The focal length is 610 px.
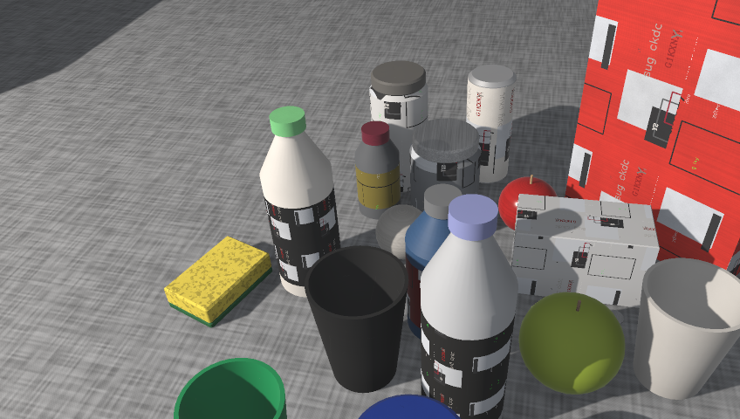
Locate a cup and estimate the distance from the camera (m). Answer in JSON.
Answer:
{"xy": [675, 344], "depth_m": 0.452}

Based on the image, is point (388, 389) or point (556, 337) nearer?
point (556, 337)

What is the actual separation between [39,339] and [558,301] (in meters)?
0.478

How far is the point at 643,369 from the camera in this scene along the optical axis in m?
0.499

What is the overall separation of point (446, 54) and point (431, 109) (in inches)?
7.51

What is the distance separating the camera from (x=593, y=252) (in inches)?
21.52

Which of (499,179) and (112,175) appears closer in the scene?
(499,179)

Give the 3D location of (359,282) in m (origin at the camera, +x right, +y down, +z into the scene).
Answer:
(-0.009, 0.062, 0.524)

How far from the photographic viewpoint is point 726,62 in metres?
0.487

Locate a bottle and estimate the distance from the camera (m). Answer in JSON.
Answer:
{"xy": [377, 170], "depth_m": 0.659}

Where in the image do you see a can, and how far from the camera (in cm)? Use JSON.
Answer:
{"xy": [491, 117], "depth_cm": 68.2}

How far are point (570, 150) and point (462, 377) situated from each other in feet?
1.491

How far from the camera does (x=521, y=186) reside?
64.1 cm

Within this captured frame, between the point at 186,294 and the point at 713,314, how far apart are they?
46.0 centimetres

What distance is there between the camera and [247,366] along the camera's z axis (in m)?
0.413

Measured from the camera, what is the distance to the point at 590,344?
461 millimetres

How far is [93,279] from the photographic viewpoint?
649 mm

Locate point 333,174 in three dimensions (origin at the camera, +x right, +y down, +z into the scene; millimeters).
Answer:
(-46, -45, 778)

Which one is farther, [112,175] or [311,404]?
[112,175]

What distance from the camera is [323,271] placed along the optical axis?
501mm
